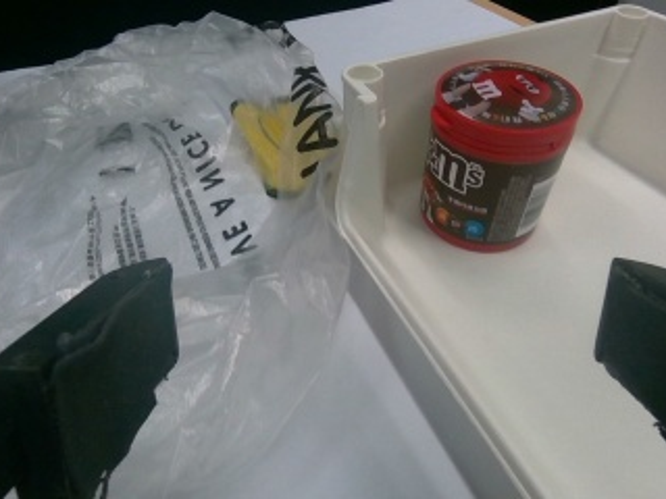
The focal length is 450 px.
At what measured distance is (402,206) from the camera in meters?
0.256

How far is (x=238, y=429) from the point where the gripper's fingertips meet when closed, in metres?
0.073

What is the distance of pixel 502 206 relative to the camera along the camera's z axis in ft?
0.680

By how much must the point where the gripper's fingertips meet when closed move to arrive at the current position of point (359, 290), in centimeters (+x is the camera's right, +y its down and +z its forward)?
(0.0, 1.3, 10.1)

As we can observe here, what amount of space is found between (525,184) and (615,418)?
102 mm

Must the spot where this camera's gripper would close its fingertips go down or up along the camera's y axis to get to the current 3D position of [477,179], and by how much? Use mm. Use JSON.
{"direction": "up", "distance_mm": 38}

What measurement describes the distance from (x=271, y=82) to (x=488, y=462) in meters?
0.256

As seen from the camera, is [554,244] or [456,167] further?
[554,244]

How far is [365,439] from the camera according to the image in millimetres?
170

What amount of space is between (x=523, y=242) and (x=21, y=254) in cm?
25.3

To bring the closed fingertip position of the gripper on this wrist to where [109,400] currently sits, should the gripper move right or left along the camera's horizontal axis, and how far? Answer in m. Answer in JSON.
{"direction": "left", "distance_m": 0.042}

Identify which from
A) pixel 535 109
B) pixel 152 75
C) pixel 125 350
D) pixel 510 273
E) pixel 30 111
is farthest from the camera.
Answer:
pixel 152 75

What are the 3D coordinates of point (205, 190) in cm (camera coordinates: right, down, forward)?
(-7.7, -3.6, 27.4)

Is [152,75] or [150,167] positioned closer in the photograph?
[150,167]

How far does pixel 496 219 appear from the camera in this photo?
0.700ft

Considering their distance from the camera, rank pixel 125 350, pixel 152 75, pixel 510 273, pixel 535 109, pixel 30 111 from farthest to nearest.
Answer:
pixel 152 75 → pixel 30 111 → pixel 510 273 → pixel 535 109 → pixel 125 350

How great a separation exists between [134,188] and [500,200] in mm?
202

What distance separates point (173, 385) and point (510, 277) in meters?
0.159

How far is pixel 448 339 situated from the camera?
198 mm

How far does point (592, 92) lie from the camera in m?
0.276

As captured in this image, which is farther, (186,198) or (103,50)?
(103,50)

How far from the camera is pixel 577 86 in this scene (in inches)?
10.79

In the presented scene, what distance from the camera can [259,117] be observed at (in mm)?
301

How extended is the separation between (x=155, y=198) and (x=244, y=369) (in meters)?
0.157

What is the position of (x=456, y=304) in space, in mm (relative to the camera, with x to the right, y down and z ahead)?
(58, 26, 210)

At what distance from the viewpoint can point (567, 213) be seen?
251mm

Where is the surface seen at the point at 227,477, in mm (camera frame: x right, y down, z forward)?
(-37, 81, 161)
